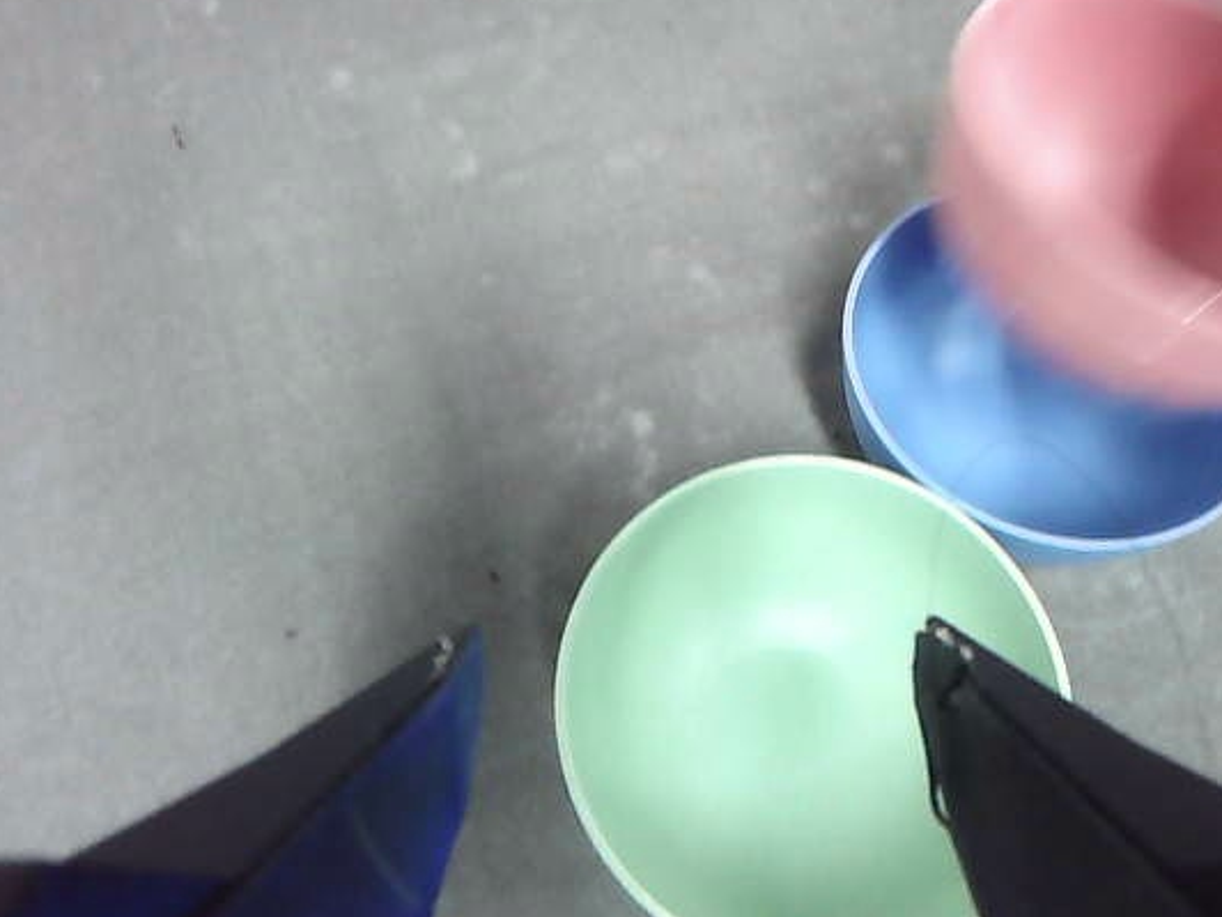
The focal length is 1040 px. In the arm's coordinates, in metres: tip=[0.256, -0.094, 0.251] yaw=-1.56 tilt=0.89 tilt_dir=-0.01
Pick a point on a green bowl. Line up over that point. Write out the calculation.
Green bowl: pixel (738, 736)
Where the gripper would land: (686, 882)
Offset right in the image ≈ 0.018 m
Offset up in the image ≈ 0.052 m
Image right, in the arm's axes = (cos(yaw), sin(yaw)) = (cos(-1.56), sin(-1.56)) = (0.011, -1.000)
Image up, in the arm's axes = (-sin(yaw), cos(yaw)) = (1.000, 0.011)
Move = offset right · image right + offset up · image up = 0.018 · (0.011, -1.000) + 0.052 · (1.000, 0.011) = (0.052, -0.017) m
Goal = tip + move = (0.256, -0.094) + (0.052, -0.017) = (0.308, -0.111) m
Length of the move = √(0.052² + (-0.017)²) = 0.055 m
Already lined up (within 0.02 m)? 0.055 ≥ 0.02, so no
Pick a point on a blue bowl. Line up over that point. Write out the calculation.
Blue bowl: pixel (1076, 472)
Where the gripper would land: (686, 882)
Offset right in the image ≈ 0.151 m
Offset up in the image ≈ 0.154 m
Image right, in the arm's axes = (cos(yaw), sin(yaw)) = (cos(-1.56), sin(-1.56)) = (0.011, -1.000)
Image up, in the arm's axes = (-sin(yaw), cos(yaw)) = (1.000, 0.011)
Move = offset right · image right + offset up · image up = 0.151 · (0.011, -1.000) + 0.154 · (1.000, 0.011) = (0.156, -0.149) m
Goal = tip + move = (0.256, -0.094) + (0.156, -0.149) = (0.412, -0.243) m
Length of the move = √(0.156² + (-0.149)²) = 0.216 m
Already lined up (within 0.02 m)? 0.216 ≥ 0.02, so no
